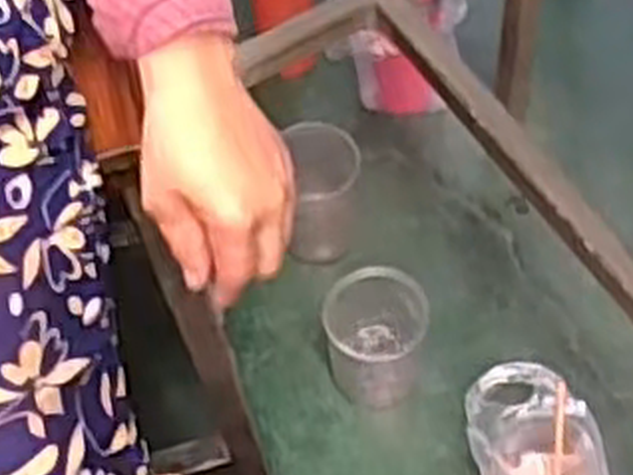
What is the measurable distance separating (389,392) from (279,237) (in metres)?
0.73

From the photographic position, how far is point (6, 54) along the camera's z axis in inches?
25.29

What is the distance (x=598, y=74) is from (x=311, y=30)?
0.56 meters

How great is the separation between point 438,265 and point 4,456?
84.6cm

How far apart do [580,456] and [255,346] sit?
400 mm

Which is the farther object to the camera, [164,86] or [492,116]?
[492,116]

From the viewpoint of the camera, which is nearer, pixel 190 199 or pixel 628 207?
pixel 190 199

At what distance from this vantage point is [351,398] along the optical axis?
1343 millimetres

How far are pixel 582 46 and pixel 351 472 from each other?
0.70 meters

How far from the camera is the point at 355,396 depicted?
4.403 feet

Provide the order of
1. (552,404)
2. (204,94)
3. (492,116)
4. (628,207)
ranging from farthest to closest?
(628,207), (552,404), (492,116), (204,94)

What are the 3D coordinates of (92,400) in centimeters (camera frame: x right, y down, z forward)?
(-12.8, 9.3, 70.2)

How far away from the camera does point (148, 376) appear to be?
141.9 cm

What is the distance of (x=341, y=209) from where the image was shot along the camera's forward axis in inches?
57.99

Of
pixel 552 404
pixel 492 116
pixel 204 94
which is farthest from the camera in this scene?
pixel 552 404

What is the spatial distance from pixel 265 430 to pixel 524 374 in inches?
11.64

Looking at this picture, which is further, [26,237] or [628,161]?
[628,161]

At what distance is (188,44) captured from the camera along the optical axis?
61.3 cm

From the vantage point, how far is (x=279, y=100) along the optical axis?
5.045 ft

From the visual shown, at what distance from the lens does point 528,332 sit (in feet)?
4.50

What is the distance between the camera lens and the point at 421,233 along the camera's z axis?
1.47 meters

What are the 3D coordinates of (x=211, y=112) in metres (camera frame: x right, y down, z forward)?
(-0.053, -0.063, 0.619)

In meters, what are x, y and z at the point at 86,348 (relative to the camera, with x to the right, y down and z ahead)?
(-0.131, 0.063, 0.700)
